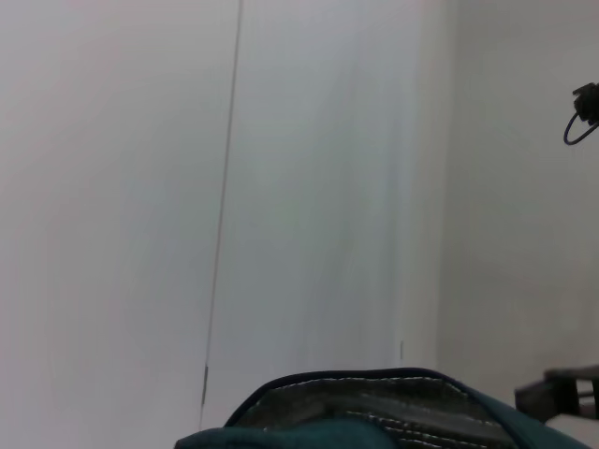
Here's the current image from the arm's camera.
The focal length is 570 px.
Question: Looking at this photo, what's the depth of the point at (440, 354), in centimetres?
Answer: Around 162.5 centimetres.

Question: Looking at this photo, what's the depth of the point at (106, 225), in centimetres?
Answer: Around 50.8 centimetres.

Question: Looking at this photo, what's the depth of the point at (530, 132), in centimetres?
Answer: Around 162.2 centimetres.

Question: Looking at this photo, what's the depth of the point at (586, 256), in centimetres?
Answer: Around 151.4 centimetres.

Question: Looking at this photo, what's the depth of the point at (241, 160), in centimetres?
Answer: Around 69.7 centimetres.

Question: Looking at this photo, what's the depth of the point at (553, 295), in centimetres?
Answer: Around 153.1 centimetres.

